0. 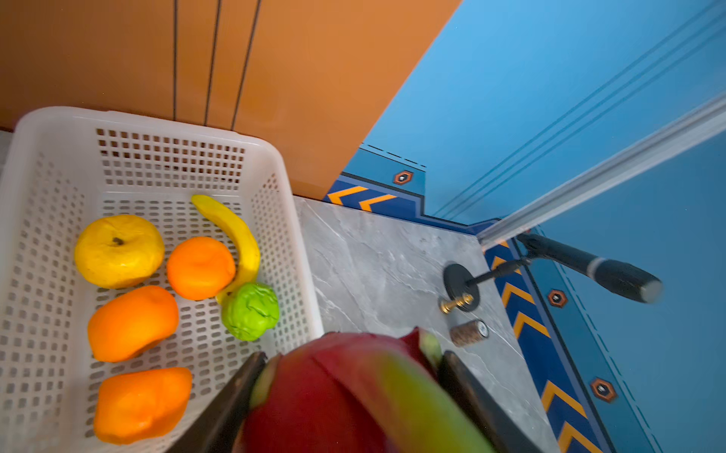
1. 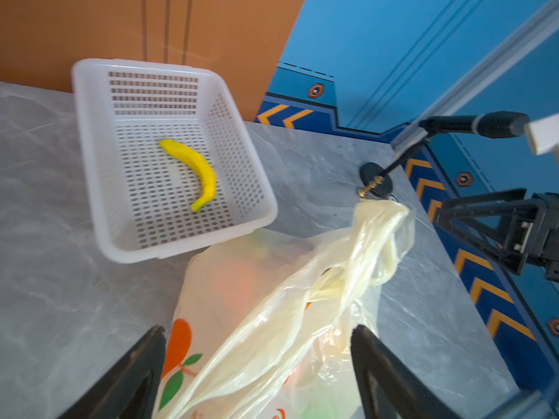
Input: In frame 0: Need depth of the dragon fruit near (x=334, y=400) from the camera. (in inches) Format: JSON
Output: {"value_in": 2.8}
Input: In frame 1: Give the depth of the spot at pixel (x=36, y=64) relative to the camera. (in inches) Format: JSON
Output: {"value_in": 15.6}
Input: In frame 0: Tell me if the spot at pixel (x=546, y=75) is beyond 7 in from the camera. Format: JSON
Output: {"value": true}
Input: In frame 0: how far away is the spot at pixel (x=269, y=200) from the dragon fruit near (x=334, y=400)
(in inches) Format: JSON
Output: {"value_in": 13.9}
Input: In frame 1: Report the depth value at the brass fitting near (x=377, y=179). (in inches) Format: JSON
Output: {"value_in": 25.6}
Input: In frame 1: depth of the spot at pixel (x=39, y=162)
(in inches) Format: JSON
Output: {"value_in": 14.0}
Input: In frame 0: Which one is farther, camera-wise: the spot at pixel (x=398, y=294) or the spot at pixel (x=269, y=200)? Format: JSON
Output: {"value": "spot at pixel (x=398, y=294)"}
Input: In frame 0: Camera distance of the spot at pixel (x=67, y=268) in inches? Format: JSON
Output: {"value_in": 10.8}
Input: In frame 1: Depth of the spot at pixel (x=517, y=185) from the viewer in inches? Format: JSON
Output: {"value_in": 26.7}
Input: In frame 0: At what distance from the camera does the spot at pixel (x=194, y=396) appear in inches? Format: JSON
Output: {"value_in": 11.7}
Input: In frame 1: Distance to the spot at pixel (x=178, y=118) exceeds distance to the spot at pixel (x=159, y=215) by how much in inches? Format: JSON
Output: {"value_in": 4.1}
